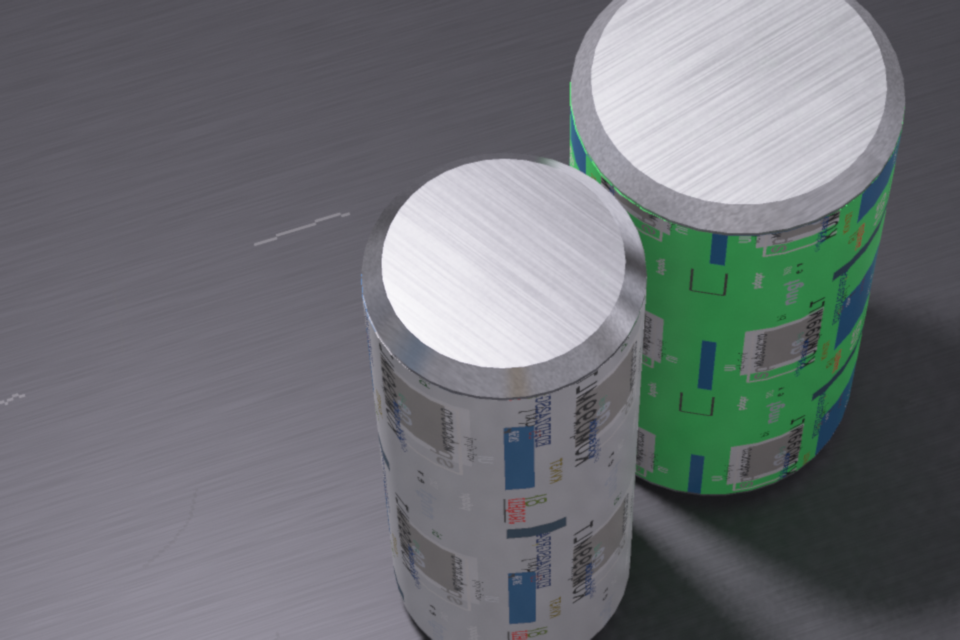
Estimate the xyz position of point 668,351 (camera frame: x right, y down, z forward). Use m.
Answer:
(0.039, 0.007, 0.583)

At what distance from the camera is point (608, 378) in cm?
51.8

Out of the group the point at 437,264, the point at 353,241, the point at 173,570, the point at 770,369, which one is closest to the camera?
the point at 437,264

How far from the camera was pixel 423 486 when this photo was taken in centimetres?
55.1

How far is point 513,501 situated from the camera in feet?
1.785

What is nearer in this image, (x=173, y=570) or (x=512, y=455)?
(x=512, y=455)

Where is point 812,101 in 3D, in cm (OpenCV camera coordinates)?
(6.5, -4.3, 54.7)

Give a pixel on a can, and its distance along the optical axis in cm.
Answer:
(742, 217), 53.7 cm

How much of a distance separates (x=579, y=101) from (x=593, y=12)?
0.530 ft

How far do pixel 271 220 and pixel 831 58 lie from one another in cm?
17.8

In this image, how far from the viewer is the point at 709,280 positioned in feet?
1.817

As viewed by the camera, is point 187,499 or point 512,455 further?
point 187,499

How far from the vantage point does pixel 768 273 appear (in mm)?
551

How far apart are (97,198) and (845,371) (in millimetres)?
191

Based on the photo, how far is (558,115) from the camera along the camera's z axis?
69.3 cm

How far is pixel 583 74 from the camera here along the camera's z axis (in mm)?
553

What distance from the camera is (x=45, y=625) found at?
2.061 ft

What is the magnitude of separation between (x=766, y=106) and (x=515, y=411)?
0.084 metres
